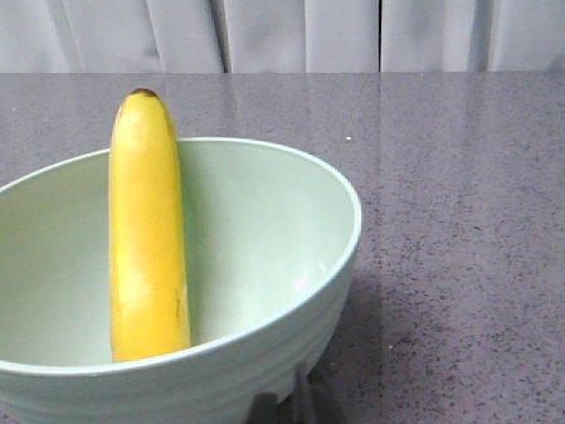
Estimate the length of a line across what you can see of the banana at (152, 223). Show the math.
Actual span ≈ 3.7 cm
Endpoints: (110, 225), (183, 223)
Apparent span = √((183 − 110)² + (225 − 223)²) = 73 px
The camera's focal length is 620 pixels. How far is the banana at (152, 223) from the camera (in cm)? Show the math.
Depth = focal length × actual span ÷ apparent span = 620 × 3.7 ÷ 73 = 31.4 cm
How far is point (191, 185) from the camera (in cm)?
37.4
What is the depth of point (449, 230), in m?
0.44
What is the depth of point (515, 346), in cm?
33.8
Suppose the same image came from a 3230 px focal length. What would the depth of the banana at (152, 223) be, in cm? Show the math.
Depth = focal length × actual span ÷ apparent span = 3230 × 3.7 ÷ 73 = 163.7 cm
